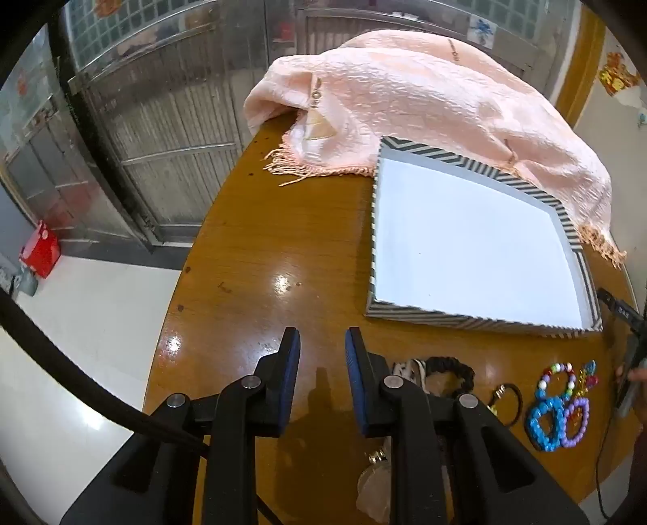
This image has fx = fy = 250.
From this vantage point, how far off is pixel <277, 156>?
~310 mm
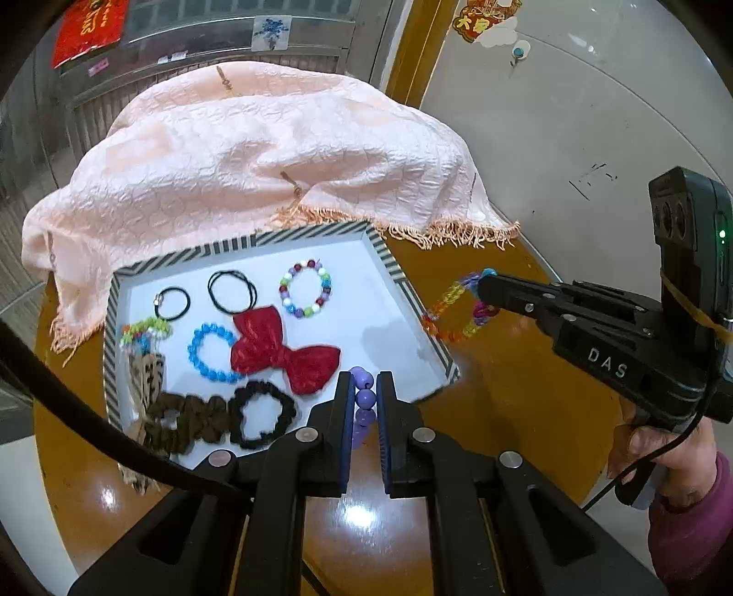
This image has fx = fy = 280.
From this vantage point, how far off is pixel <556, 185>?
~406 mm
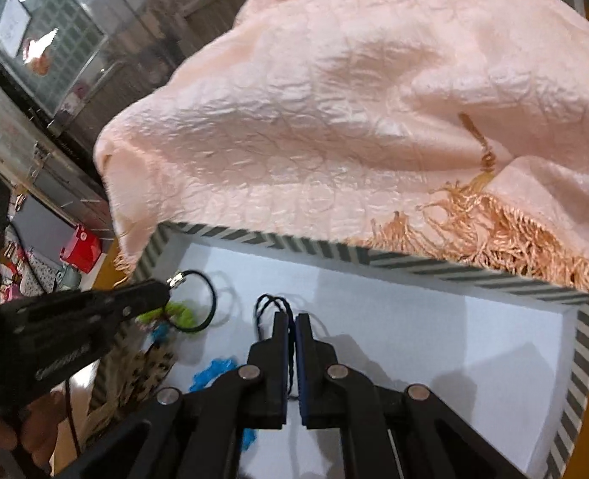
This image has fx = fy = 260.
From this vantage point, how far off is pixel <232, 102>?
~158 mm
